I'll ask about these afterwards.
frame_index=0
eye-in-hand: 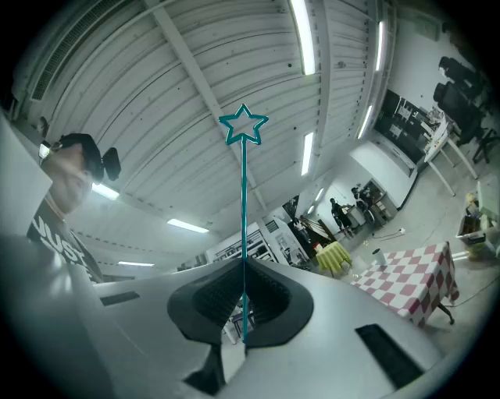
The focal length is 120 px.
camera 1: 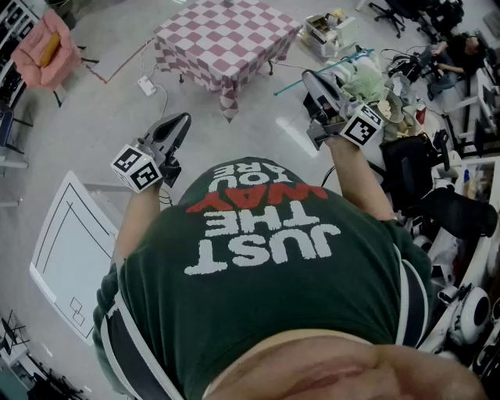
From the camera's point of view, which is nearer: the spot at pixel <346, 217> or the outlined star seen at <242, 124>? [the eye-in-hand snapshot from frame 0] The outlined star seen at <242, 124>
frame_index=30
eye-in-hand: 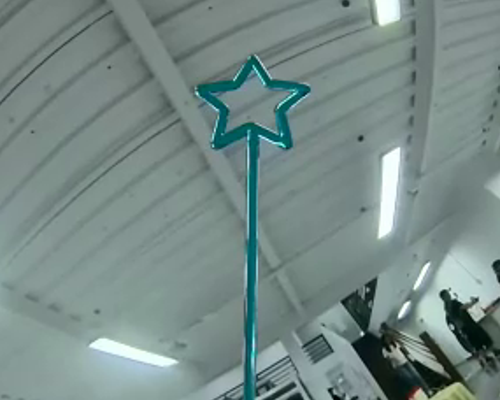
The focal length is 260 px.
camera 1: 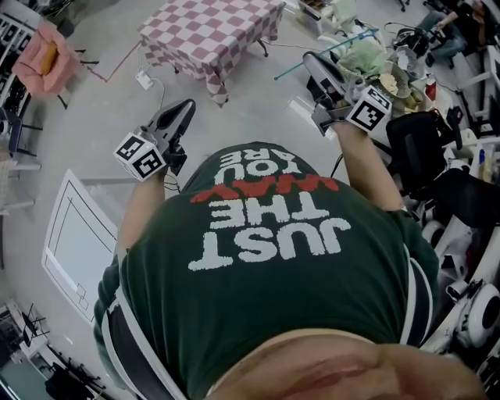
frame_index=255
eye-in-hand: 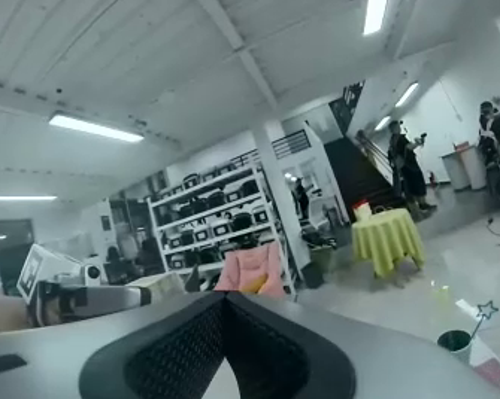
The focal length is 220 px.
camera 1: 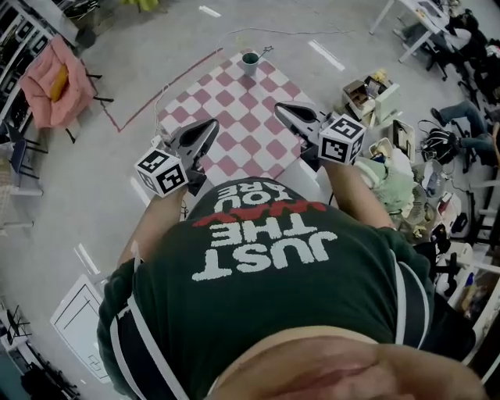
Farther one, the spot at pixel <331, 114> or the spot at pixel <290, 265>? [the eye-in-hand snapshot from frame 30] The spot at pixel <290, 265>
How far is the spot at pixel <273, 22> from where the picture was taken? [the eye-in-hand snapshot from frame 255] 180 centimetres
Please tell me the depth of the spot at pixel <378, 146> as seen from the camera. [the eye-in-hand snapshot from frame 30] 253 centimetres
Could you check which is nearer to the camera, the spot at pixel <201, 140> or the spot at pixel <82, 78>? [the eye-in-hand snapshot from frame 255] The spot at pixel <82, 78>
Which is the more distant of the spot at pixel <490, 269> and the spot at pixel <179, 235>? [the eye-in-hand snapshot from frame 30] The spot at pixel <490, 269>
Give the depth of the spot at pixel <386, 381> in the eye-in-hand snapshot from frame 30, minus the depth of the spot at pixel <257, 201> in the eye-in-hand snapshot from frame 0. 93 centimetres
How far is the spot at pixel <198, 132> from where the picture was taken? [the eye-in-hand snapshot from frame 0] 138 centimetres
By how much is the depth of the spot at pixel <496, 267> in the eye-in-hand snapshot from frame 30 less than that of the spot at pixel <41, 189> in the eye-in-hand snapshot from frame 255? 56 centimetres
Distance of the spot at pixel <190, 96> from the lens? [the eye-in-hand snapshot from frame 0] 101 centimetres
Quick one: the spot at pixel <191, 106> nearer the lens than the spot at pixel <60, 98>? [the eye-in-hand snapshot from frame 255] Nope
